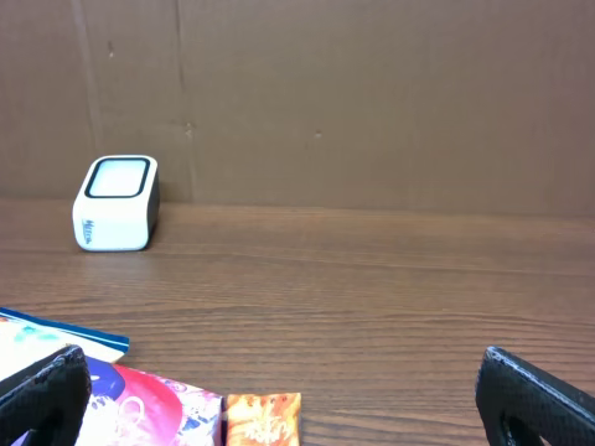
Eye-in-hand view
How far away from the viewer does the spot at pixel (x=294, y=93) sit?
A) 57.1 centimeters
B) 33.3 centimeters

A)

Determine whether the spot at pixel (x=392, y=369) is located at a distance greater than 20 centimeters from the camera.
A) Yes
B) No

A)

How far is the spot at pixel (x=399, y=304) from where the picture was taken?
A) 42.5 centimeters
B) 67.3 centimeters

A)

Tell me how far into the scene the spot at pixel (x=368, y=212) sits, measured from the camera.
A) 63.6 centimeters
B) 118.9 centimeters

A)

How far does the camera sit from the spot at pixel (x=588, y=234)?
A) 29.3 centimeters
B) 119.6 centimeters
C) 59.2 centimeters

C)

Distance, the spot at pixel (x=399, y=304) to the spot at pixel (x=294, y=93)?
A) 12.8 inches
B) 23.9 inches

A)

